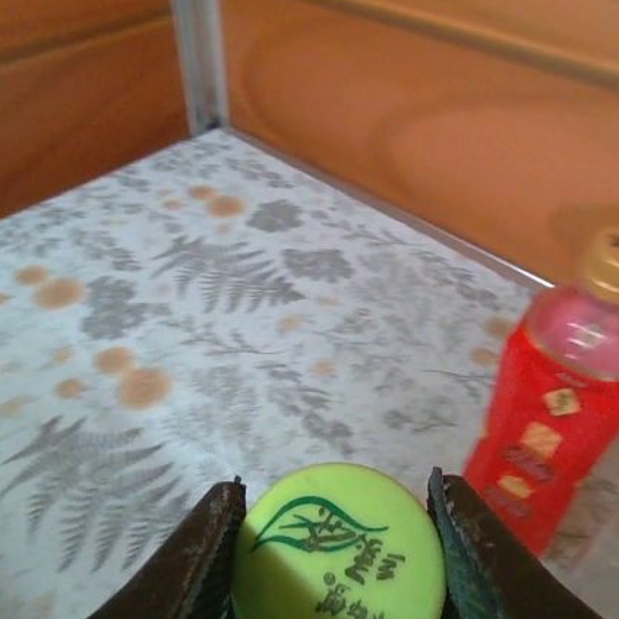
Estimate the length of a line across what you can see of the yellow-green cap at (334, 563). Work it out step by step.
Real size ≈ 2.9 cm
Edges: (234, 563), (442, 563)
Size in pixels = 442 - 234 = 208 px
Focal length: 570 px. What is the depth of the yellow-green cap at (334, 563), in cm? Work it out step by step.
Depth = focal length · real size / size in pixels = 570 · 2.9 / 208 = 7.9 cm
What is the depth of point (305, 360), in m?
0.46
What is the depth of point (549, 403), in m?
0.26
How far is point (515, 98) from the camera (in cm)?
50.2
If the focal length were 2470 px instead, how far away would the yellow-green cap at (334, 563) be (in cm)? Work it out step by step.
Depth = focal length · real size / size in pixels = 2470 · 2.9 / 208 = 34.4 cm
